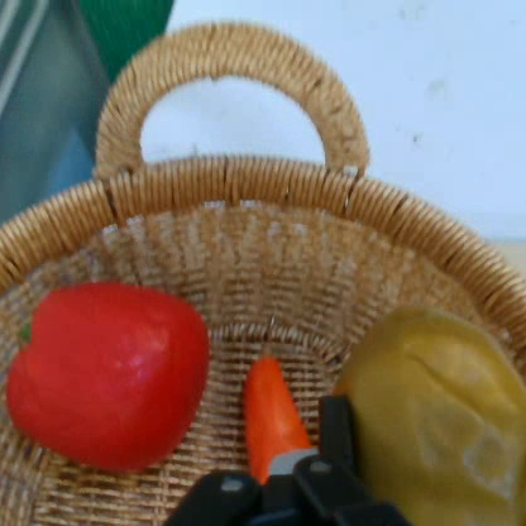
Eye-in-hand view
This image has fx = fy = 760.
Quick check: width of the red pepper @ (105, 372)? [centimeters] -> I'd estimate 7.0 centimeters.
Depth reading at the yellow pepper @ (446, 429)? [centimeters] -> 16.7 centimeters, roughly.
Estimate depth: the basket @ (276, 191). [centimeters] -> The basket @ (276, 191) sits about 31.8 centimeters away.
